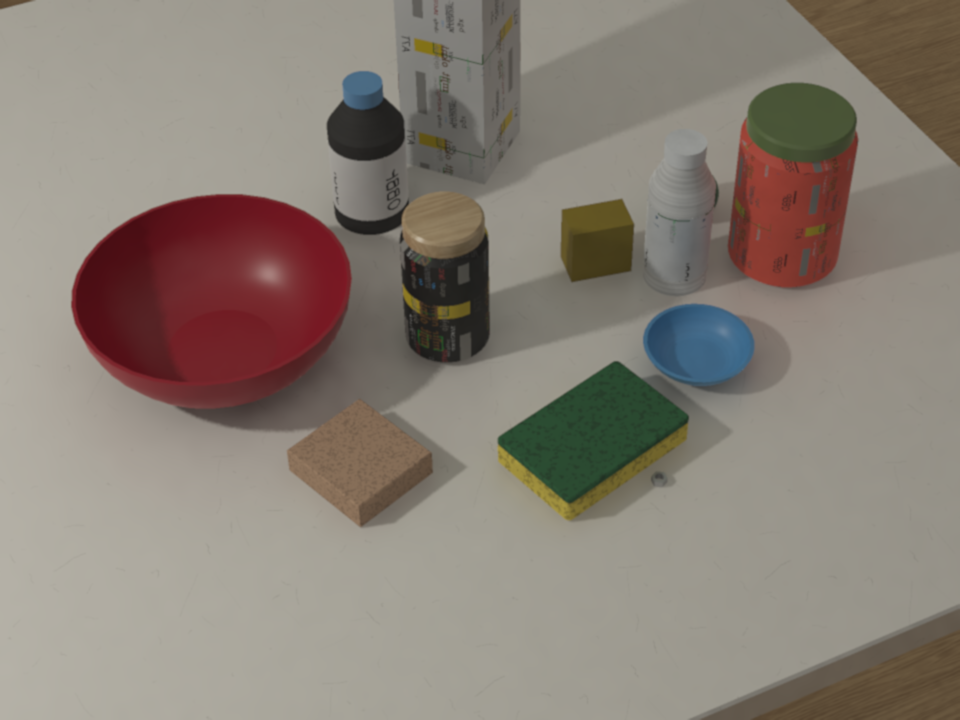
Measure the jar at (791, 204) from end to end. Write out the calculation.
True span ≈ 15.1 cm
Opposite edges: (782, 286), (805, 83)
Span in pixels = √((805 − 782)² + (286 − 83)²) = 204 px
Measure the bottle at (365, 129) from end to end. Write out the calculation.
True span ≈ 13.2 cm
Opposite edges: (362, 71), (372, 234)
Span in pixels = √((372 − 362)² + (234 − 71)²) = 163 px
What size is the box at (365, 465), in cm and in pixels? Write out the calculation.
True span ≈ 7.6 cm
Opposite edges: (319, 428), (402, 495)
Span in pixels = √((402 − 319)² + (495 − 428)²) = 107 px
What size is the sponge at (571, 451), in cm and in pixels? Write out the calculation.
True span ≈ 11.7 cm
Opposite edges: (525, 484), (658, 392)
Span in pixels = √((658 − 525)² + (484 − 392)²) = 162 px
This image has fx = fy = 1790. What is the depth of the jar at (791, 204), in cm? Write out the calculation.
Depth = focal length × true span / span in pixels = 1790 × 15.1 / 204 = 132.5 cm
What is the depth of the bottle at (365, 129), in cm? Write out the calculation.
Depth = focal length × true span / span in pixels = 1790 × 13.2 / 163 = 145.0 cm
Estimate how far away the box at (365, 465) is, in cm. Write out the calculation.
Depth = focal length × true span / span in pixels = 1790 × 7.6 / 107 = 127.1 cm
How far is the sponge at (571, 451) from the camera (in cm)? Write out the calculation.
Depth = focal length × true span / span in pixels = 1790 × 11.7 / 162 = 129.3 cm
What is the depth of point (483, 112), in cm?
138.2
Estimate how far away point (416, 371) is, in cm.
129.0
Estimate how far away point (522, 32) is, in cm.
158.0
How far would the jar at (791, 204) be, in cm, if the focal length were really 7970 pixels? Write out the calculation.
Depth = focal length × true span / span in pixels = 7970 × 15.1 / 204 = 589.9 cm
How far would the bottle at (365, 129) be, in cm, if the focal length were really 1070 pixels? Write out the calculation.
Depth = focal length × true span / span in pixels = 1070 × 13.2 / 163 = 86.7 cm
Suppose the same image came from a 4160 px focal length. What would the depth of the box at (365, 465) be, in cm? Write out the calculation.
Depth = focal length × true span / span in pixels = 4160 × 7.6 / 107 = 295.5 cm
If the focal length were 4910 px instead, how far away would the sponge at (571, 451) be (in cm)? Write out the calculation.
Depth = focal length × true span / span in pixels = 4910 × 11.7 / 162 = 354.6 cm
